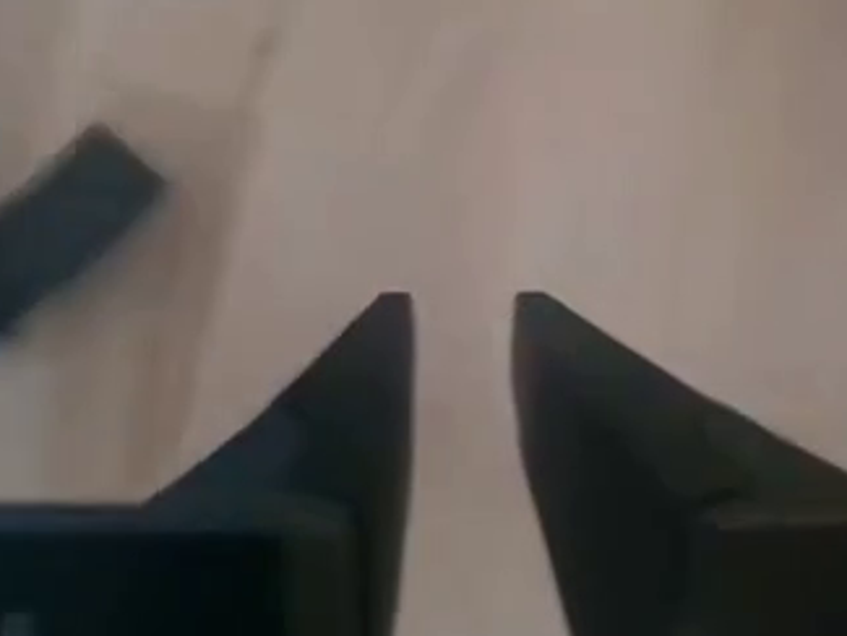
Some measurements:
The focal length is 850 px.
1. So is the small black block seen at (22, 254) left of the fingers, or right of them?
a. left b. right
a. left
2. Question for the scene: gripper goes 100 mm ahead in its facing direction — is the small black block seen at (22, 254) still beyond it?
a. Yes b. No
b. No
